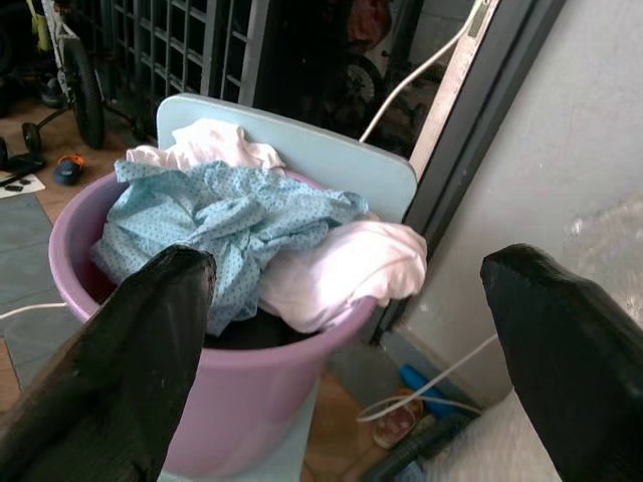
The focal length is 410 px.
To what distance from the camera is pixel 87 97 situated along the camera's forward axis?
1335 mm

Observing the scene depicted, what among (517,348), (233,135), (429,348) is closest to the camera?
(517,348)

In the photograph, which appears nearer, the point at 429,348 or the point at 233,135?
the point at 233,135

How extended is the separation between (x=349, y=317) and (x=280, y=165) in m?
0.264

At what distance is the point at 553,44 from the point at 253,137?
53.3 cm

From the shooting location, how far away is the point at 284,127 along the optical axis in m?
0.550

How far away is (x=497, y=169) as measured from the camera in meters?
0.801

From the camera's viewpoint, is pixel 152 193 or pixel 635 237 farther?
pixel 152 193

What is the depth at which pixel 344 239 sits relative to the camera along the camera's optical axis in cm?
43.2

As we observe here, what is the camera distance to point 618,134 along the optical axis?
0.660m

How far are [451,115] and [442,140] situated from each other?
0.161ft

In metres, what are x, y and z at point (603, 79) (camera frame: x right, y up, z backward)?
(0.455, 0.249, -0.655)

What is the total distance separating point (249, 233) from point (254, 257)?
0.027m

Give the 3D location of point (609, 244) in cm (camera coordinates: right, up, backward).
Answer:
(17.3, -0.6, -24.3)

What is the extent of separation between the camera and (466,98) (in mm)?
764

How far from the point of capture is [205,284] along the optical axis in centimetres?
9.8

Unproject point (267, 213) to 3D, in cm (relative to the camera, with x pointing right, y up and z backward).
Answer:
(-5.6, 2.3, -43.4)

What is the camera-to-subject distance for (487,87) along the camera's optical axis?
2.407 feet

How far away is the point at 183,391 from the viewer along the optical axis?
0.279 ft

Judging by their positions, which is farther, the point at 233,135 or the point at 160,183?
the point at 233,135

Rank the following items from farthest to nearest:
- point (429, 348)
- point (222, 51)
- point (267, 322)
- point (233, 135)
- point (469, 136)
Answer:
point (222, 51)
point (429, 348)
point (469, 136)
point (233, 135)
point (267, 322)

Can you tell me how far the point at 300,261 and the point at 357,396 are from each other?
637 millimetres

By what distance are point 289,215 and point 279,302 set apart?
0.091 meters
